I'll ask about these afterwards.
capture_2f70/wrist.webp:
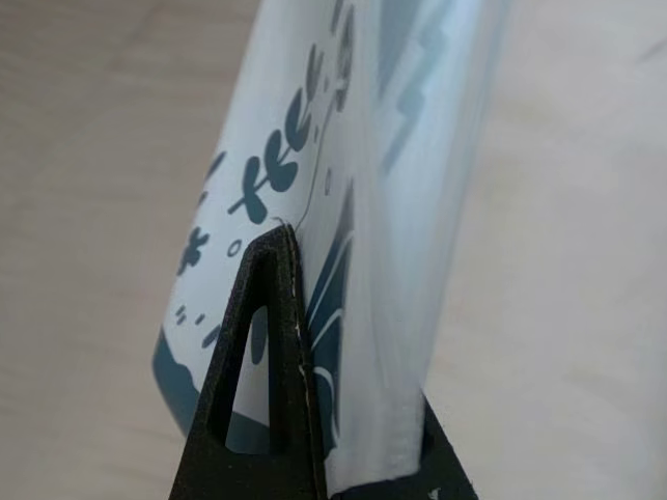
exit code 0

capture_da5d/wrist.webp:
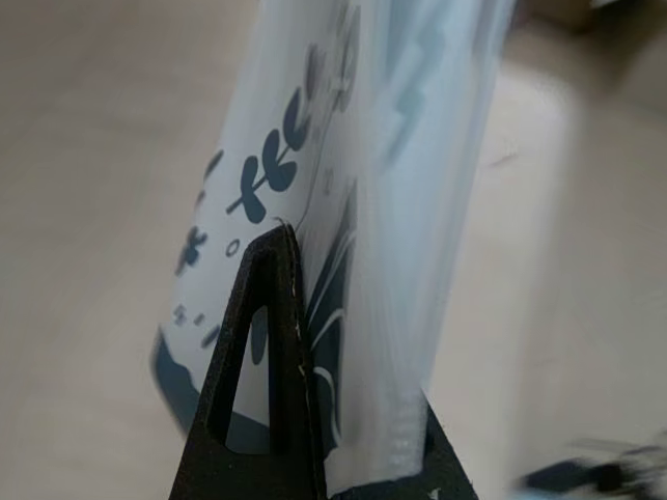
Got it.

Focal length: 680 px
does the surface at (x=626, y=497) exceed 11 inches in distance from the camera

yep

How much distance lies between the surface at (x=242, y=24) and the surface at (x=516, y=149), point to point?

approximately 6.5 inches

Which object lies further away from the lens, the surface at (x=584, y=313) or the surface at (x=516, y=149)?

the surface at (x=584, y=313)

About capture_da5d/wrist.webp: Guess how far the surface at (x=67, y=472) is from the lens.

approximately 9.2 inches

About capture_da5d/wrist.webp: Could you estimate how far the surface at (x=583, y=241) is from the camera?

approximately 55.5 inches

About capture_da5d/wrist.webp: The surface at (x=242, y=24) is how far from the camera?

approximately 15.3 inches

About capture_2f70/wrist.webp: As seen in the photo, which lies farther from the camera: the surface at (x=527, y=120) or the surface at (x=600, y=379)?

the surface at (x=527, y=120)

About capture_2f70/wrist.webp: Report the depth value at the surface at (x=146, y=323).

approximately 9.7 inches

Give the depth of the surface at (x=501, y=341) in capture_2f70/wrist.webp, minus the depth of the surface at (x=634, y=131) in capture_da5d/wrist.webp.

-54.4 inches

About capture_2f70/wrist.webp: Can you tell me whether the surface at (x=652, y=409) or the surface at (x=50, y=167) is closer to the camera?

the surface at (x=652, y=409)

